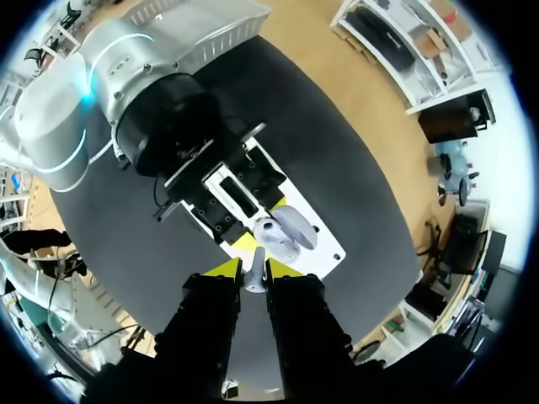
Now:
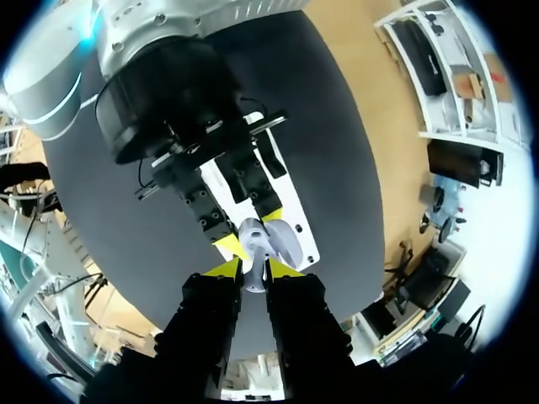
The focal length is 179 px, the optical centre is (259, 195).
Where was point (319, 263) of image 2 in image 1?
[346, 260]
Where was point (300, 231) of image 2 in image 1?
[317, 230]
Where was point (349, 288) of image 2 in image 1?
[386, 277]
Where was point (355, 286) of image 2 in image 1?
[391, 274]
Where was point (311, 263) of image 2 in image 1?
[338, 260]
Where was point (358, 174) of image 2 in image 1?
[356, 165]
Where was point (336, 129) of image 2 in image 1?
[322, 130]
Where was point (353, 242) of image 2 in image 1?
[374, 231]
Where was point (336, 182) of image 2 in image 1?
[338, 178]
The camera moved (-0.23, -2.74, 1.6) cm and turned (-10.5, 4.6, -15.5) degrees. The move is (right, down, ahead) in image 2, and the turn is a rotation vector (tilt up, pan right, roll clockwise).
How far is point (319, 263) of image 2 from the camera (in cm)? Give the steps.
Same point in image 1: (346, 260)
Lens distortion: too large to triangulate
Estimated depth ≈ 34.7 cm
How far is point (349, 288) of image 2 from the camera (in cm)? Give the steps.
Same point in image 1: (386, 277)
Lens distortion: too large to triangulate
Estimated depth ≈ 39.9 cm
